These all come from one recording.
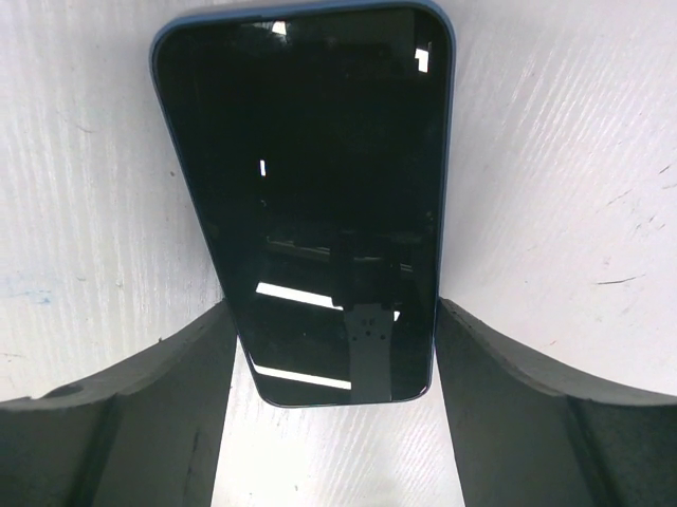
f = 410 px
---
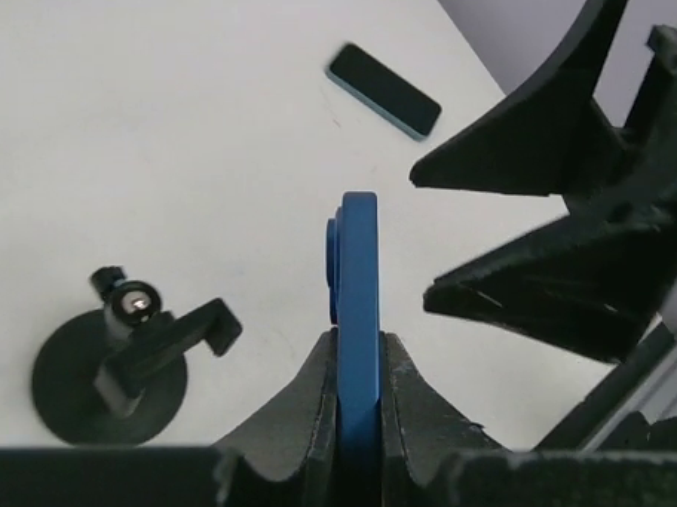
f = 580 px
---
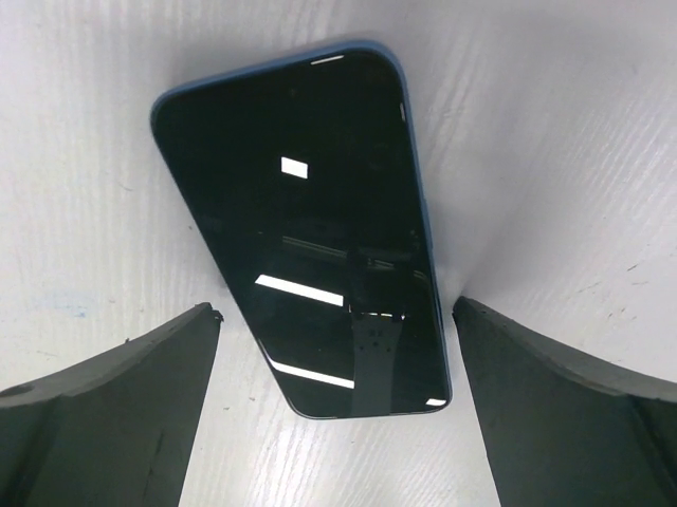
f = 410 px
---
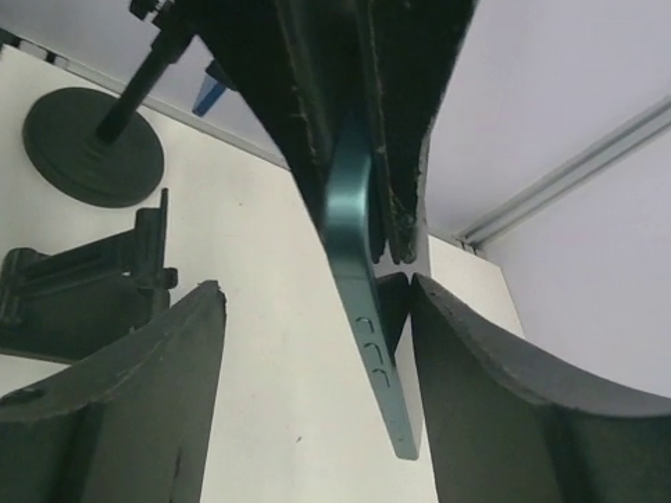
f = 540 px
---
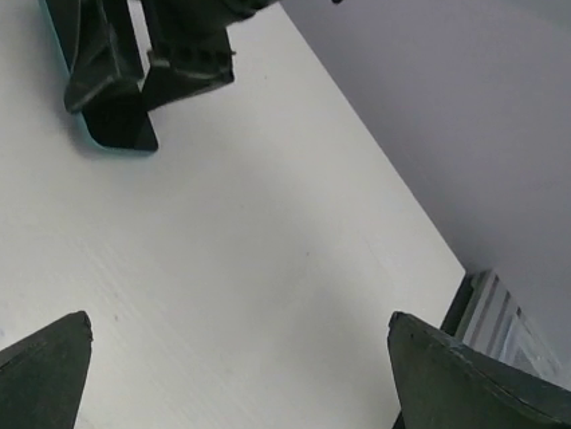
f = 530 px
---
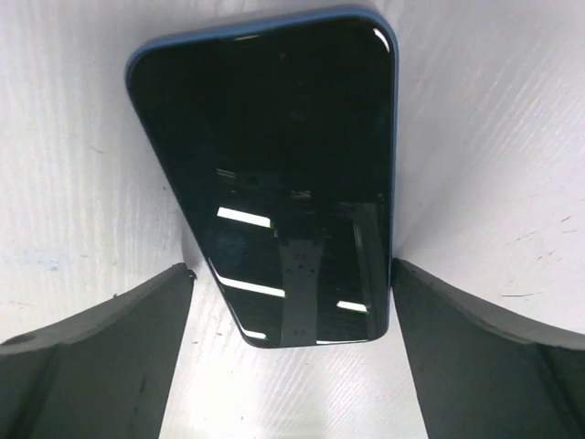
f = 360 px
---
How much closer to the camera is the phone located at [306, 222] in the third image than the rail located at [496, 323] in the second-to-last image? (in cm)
58.3 cm.

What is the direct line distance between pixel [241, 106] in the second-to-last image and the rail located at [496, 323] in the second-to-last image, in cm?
44.9 cm.

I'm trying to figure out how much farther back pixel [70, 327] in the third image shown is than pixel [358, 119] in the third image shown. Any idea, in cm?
6.7 cm.

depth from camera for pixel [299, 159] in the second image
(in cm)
62.7 cm.

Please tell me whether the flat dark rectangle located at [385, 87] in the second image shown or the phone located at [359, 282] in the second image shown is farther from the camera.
The flat dark rectangle.

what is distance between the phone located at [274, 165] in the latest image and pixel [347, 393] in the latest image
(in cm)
17.9 cm.

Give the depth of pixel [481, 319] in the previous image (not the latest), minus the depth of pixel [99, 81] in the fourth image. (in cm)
17.3 cm.

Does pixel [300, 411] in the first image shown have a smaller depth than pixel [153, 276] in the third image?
No.

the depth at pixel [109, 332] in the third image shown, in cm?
17.7 cm.

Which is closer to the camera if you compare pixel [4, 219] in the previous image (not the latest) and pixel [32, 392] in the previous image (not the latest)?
Pixel [32, 392] in the previous image (not the latest).

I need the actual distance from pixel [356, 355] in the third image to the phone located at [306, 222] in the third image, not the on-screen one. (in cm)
6.1 cm.

